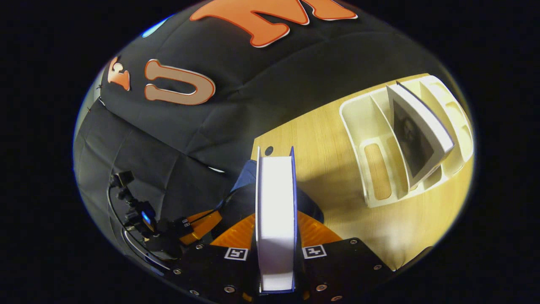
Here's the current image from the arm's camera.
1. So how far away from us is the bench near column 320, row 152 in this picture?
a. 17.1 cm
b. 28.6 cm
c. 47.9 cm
c
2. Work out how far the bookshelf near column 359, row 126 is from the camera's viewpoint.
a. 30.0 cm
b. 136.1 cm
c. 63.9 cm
a
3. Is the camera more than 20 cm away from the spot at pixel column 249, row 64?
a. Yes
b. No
a
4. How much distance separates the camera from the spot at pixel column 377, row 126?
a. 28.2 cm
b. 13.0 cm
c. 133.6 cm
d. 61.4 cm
a
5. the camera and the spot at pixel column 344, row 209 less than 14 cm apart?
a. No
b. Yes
a
